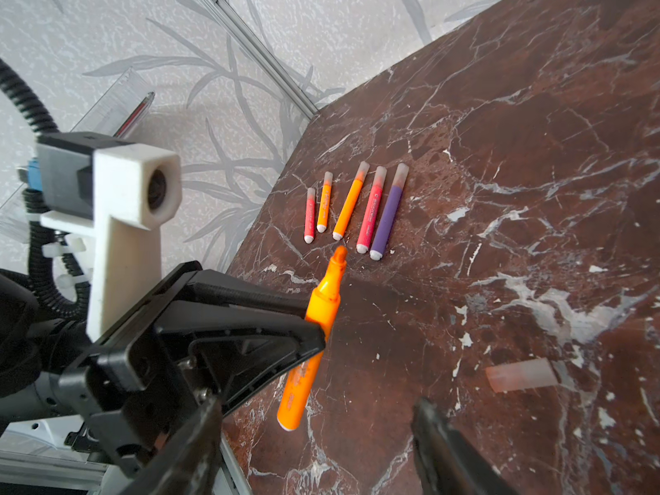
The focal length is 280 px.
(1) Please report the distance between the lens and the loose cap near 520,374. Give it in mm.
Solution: 184 millimeters
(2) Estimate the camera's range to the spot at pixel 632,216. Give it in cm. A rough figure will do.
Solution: 20 centimeters
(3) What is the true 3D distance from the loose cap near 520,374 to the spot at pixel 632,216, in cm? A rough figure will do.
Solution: 13 centimeters
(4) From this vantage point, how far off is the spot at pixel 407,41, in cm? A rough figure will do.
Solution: 59 centimeters
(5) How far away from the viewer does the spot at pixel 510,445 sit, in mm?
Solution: 182 millimeters
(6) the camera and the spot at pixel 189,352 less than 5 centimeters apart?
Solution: Nope
